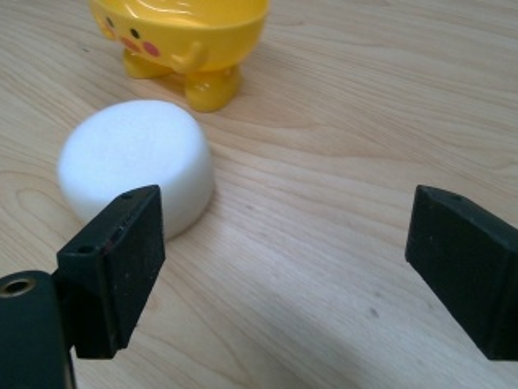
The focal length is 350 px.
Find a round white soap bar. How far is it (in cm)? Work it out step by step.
Pixel: (136, 146)
Edge pixels: (64, 149), (212, 179)
Size in pixels = sqrt((212 - 64)^2 + (179 - 149)^2) = 151 px
True size: about 6.4 cm
Depth = focal length * true size / size in pixels = 350 * 6.4 / 151 = 14.8 cm
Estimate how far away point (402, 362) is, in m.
0.13
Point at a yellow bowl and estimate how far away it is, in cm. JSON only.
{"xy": [191, 38], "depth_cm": 17.2}
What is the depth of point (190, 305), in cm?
14.2
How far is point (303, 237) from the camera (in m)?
0.16
